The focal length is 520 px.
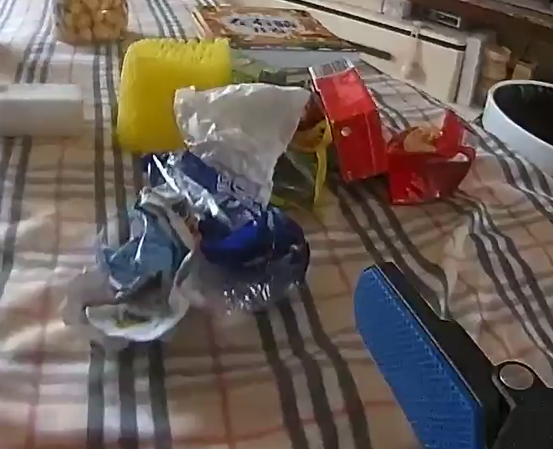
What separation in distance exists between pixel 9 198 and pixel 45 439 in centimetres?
18.2

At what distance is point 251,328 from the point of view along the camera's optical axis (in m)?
0.241

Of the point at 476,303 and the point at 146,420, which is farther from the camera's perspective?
the point at 476,303

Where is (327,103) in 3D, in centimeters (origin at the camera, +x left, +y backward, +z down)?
(-3.5, -33.0, -7.7)

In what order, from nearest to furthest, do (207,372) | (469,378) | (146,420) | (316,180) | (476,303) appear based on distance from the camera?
(469,378) → (146,420) → (207,372) → (476,303) → (316,180)

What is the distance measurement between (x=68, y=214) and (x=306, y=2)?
1658 mm

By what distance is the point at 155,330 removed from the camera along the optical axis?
0.204 meters

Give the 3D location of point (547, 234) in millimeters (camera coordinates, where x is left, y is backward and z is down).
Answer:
(-190, -323, 16)

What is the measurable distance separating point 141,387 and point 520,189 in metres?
0.309

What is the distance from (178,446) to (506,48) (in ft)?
5.502

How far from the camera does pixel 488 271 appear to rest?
295mm

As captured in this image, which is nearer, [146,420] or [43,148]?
[146,420]

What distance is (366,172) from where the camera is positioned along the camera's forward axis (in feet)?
1.078

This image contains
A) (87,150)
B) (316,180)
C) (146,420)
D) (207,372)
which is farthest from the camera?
(87,150)

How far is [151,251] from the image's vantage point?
21.3cm

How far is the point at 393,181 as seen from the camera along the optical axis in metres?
0.339

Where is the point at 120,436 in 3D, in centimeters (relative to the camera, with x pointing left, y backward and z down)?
(5.4, -18.1, 8.4)

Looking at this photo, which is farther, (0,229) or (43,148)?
(43,148)

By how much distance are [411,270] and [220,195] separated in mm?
120

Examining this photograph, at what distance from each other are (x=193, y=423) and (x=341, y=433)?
5.8 cm

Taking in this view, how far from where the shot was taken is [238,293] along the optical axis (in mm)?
241

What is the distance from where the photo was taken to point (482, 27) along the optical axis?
1496 millimetres

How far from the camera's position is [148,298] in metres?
0.212
